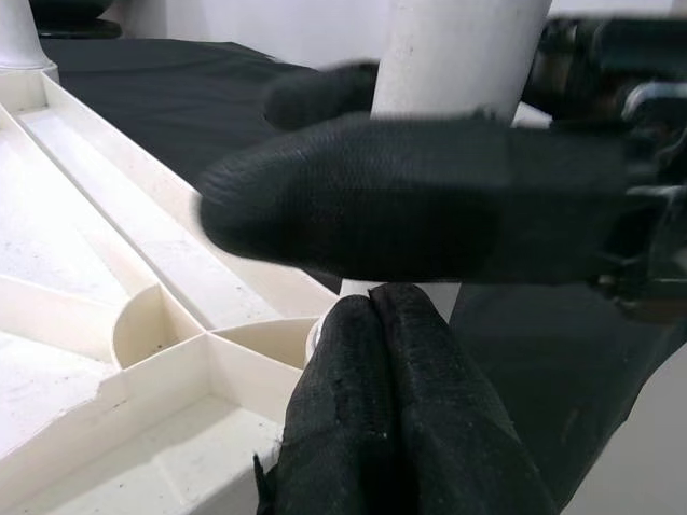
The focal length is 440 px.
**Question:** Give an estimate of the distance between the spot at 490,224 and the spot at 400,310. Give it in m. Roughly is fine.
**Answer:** Around 0.02 m

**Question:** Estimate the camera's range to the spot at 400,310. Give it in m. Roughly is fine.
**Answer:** Around 0.08 m

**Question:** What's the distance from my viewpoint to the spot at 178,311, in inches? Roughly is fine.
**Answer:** Around 6 in

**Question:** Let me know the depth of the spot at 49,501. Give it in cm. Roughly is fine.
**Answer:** Around 12 cm

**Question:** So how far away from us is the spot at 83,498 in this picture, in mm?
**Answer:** Around 121 mm

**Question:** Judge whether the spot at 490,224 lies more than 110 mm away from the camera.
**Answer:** No

